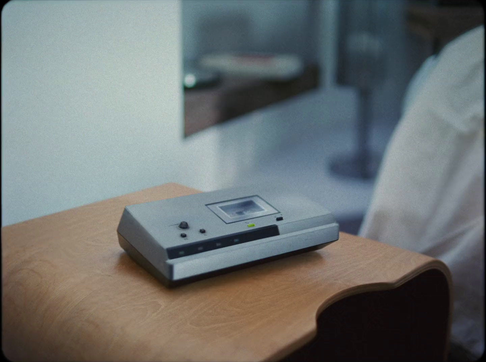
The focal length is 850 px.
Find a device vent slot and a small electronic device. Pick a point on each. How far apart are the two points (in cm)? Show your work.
Device vent slot: pixel (222, 241), depth ≈ 91.5 cm
Small electronic device: pixel (222, 231), depth ≈ 92.5 cm
Offset across the image ≈ 1.0 cm
Depth offset = 92.5 − 91.5 = 1.0 cm
Total distance = √(offset across the image² + depth offset²) = √(1.0² + 1.0²) = 1.4 cm
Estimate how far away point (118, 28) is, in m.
1.308
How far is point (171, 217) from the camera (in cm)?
94.8
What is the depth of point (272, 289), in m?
0.898
